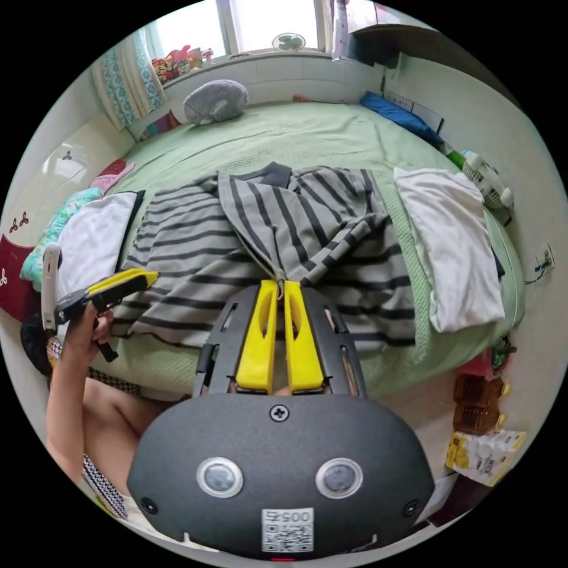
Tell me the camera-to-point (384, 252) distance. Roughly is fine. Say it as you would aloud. twenty-one centimetres
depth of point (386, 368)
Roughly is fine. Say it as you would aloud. twenty-one centimetres
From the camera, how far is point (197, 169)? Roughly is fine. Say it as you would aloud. forty-one centimetres
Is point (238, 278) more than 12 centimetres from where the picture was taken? yes
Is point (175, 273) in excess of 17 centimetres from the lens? yes
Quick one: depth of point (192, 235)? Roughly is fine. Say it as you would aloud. thirty centimetres
